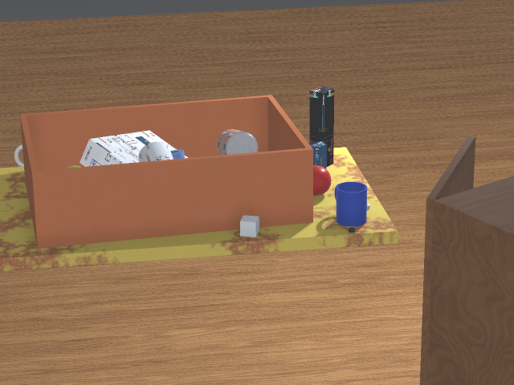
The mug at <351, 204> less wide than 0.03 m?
No
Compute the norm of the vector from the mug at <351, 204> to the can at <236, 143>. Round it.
Approximately 0.3 m.
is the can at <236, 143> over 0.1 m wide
No
